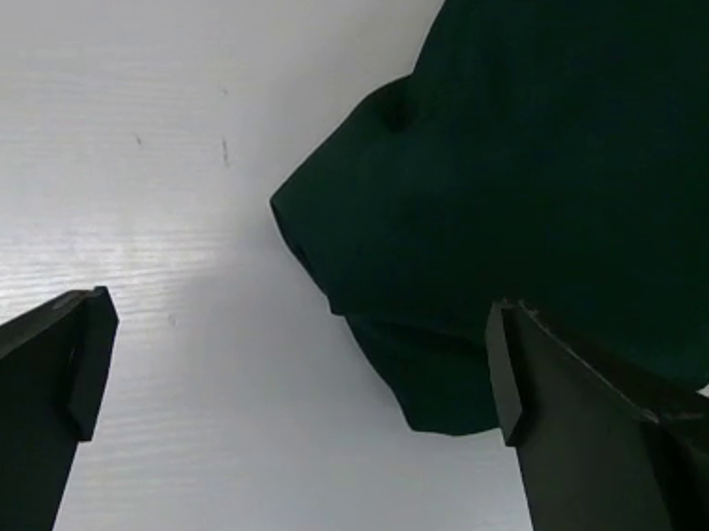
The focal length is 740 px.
Estimate the extra distance from the camera to the cloth at (625,94) compared with the spot at pixel (15,395). [mm] A rough figure will do. Don't use digits. Three hundred millimetres.
How much distance separates the camera from the spot at pixel (253,374)? [mm] A rough figure will do. Don't use digits. Three hundred eighty-seven millimetres.
How far from the camera would you say the spot at pixel (436,124) is? [mm] A rough figure will do. Don't use digits. Three hundred ninety-five millimetres.
How much distance separates the camera from the spot at pixel (700,238)? [mm] A rough figure will do. Don't use digits. Four hundred fifteen millimetres.
depth from camera for the spot at pixel (14,107)
[mm] A rough figure will do. Don't use digits. Three hundred sixty-eight millimetres.
Judge whether the spot at pixel (283,387) lies more than 220 millimetres away from the camera. Reply YES or NO. YES.
Can you tell how far the spot at pixel (339,468) is from the camera? [mm] A rough figure will do. Don't use digits. Three hundred ninety-four millimetres.
